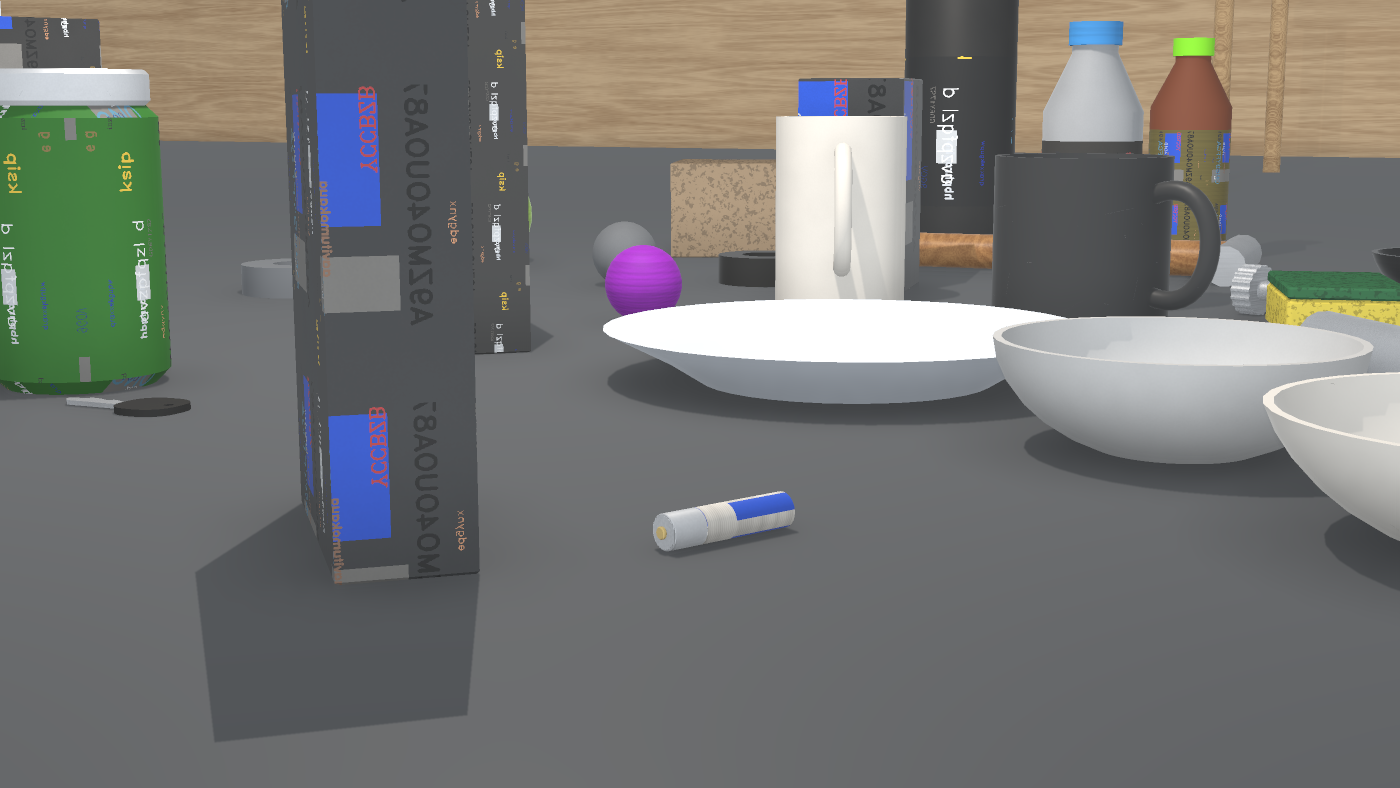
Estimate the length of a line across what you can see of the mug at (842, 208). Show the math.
Physical size ≈ 7.6 cm
Edge pixels: (776, 208), (905, 208)
Size in pixels = 905 − 776 = 129 px
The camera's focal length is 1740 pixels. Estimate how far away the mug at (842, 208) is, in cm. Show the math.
Distance = focal length × physical size ÷ size in pixels = 1740 × 7.6 ÷ 129 = 102.5 cm
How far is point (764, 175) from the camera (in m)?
1.353
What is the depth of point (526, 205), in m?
0.841
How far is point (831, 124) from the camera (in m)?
1.002
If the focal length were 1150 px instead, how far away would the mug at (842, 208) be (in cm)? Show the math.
Distance = focal length × physical size ÷ size in pixels = 1150 × 7.6 ÷ 129 = 67.8 cm
